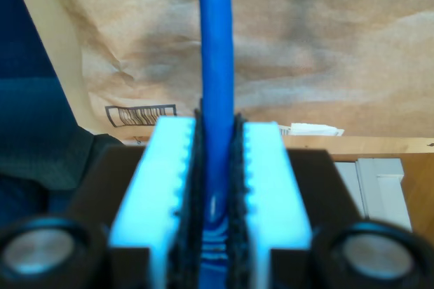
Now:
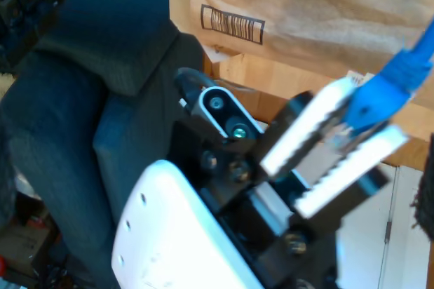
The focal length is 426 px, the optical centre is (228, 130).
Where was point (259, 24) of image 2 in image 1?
[171, 109]
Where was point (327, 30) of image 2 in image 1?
[238, 96]
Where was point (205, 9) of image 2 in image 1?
[111, 110]
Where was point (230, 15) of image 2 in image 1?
[138, 109]
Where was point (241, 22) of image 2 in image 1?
[152, 112]
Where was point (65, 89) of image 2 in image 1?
[0, 208]
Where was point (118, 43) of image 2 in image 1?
[42, 141]
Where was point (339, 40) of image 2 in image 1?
[254, 102]
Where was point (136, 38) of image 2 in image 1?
[60, 130]
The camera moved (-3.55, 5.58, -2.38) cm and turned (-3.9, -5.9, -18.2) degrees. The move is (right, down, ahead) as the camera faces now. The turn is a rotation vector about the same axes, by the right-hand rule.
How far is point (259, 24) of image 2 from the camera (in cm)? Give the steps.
Same point in image 1: (171, 109)
Lens distortion: small
Without the rotation = (171, 109) rotated by (3.9, 5.9, 18.2) degrees = (228, 71)
Shift in y = 71 - 24 = 47 px
Pixels from centre = 71 - 130 = -59 px
Depth = (focal length * move down - pixels from centre * move ahead) / shift = (426 * 5.58 - (-59) * (-2.38)) / 47 = (2377.08 - 140.42) / 47 = 2236.66 / 47 = 47.6 cm
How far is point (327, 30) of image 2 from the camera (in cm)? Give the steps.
Same point in image 1: (238, 96)
Lens distortion: small
Without the rotation = (238, 96) rotated by (3.9, 5.9, 18.2) degrees = (297, 79)
Shift in y = 79 - 30 = 49 px
Pixels from centre = 79 - 130 = -51 px
Depth = (focal length * move down - pixels from centre * move ahead) / shift = (426 * 5.58 - (-51) * (-2.38)) / 49 = (2377.08 - 121.38) / 49 = 2255.7 / 49 = 46.0 cm
